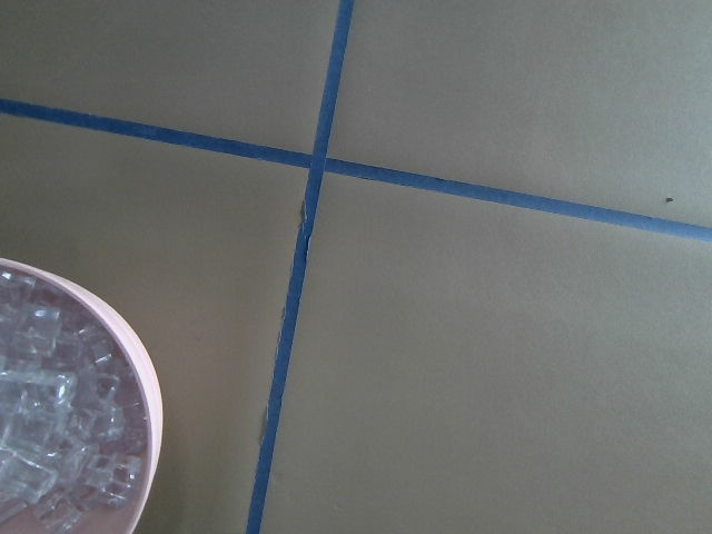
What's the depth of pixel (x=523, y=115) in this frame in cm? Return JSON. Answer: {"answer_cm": 37.6}
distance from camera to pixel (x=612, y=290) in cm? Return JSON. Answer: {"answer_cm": 38.2}
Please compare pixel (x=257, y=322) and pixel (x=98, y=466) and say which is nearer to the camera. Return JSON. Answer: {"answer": "pixel (x=98, y=466)"}
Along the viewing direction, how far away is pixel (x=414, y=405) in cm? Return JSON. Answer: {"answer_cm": 37.8}
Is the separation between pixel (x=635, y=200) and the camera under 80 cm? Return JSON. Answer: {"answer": true}
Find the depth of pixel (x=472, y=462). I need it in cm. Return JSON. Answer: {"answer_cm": 38.1}
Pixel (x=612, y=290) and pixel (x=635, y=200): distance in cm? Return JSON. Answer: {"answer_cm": 6.9}
